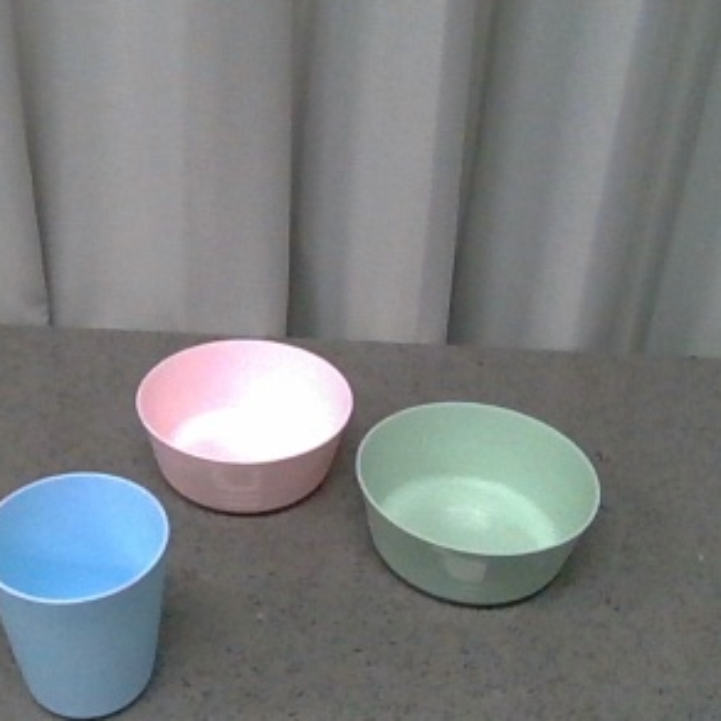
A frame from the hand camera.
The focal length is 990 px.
Prompt: how wide the green bowl seen at column 485, row 495 is?
Response: 116 millimetres.

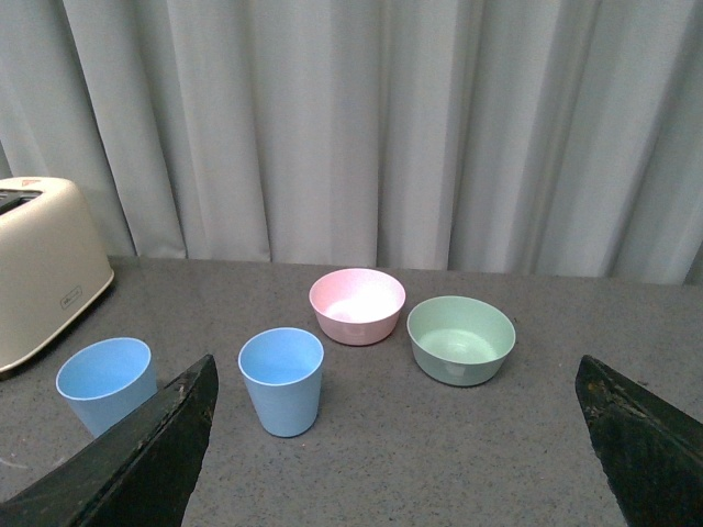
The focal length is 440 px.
Prompt: how wide the blue cup seen at column 279, row 359 is?
Response: 65 millimetres.

